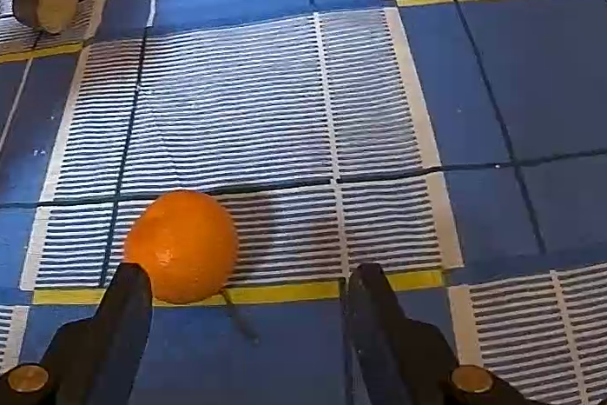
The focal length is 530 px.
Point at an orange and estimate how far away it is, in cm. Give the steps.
Position in the image: (180, 238)
Endpoints: (149, 204), (221, 289)
Apparent span = sqrt((221 - 149)^2 + (289 - 204)^2) = 111 px
True span: about 3.9 cm
Distance from the camera = focal length * true span / apparent span = 530 * 3.9 / 111 = 18.6 cm
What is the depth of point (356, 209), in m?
0.21
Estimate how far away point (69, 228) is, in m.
0.23
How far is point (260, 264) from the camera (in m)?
0.20
